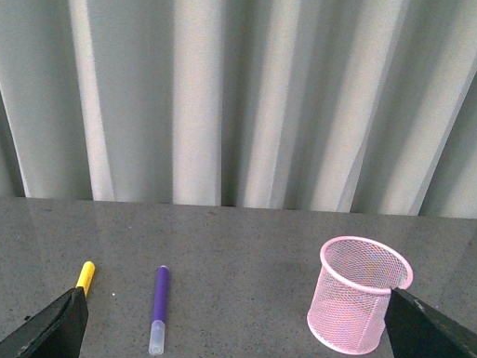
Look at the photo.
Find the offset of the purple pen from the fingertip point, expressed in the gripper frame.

left 5.4 centimetres, then down 23.0 centimetres, then forward 24.5 centimetres

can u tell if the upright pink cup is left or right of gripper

right

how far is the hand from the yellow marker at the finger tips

roughly 40.2 centimetres

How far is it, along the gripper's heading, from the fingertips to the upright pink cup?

roughly 19.0 centimetres

